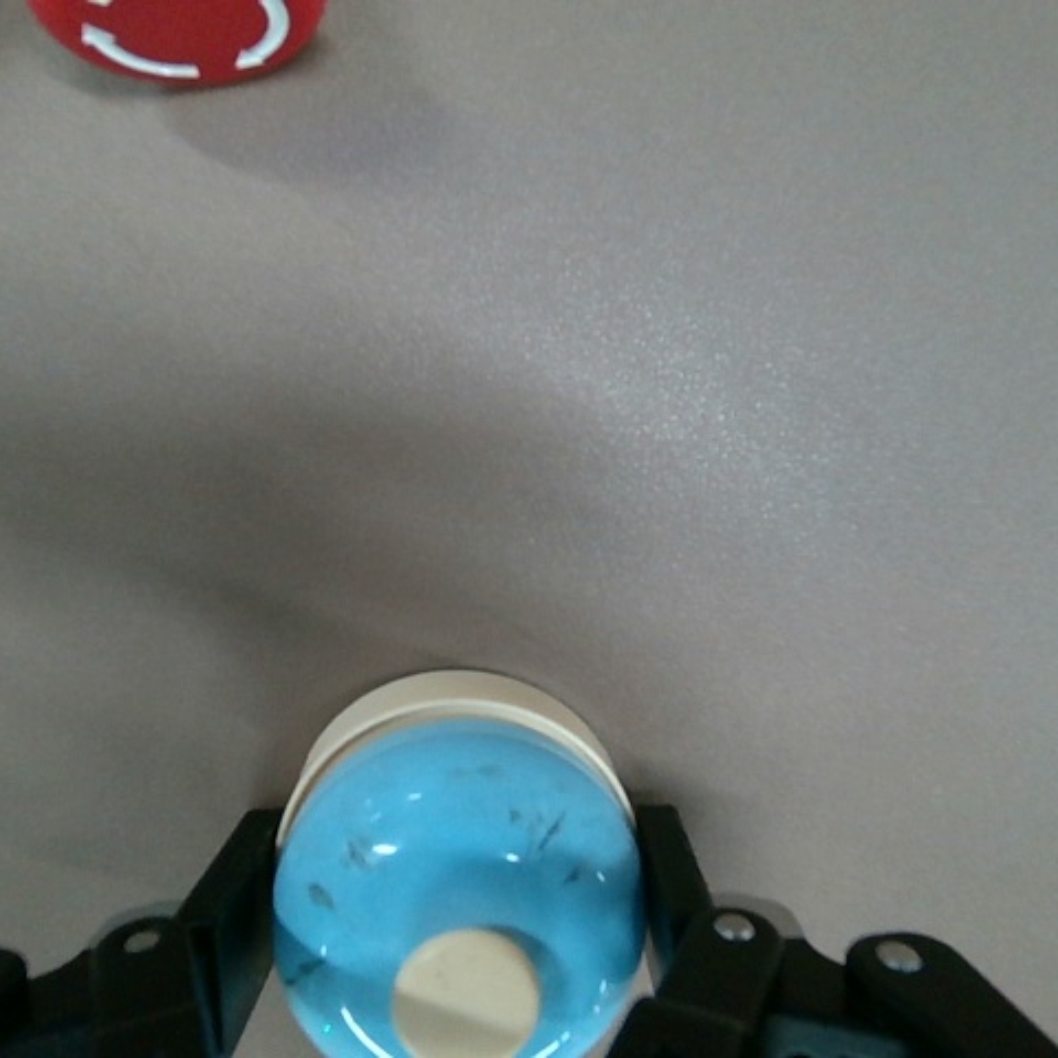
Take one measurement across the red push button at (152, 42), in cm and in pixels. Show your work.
Actual size ≈ 3.3 cm
Edge pixels: (62, 42), (305, 42)
Size in pixels = 305 - 62 = 243 px
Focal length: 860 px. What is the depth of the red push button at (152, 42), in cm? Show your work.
Depth = focal length × actual size / size in pixels = 860 × 3.3 / 243 = 11.7 cm
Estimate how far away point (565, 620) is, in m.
0.148
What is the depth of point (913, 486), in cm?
14.9
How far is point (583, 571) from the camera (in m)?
0.147
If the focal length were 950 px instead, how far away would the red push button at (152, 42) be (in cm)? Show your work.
Depth = focal length × actual size / size in pixels = 950 × 3.3 / 243 = 12.9 cm
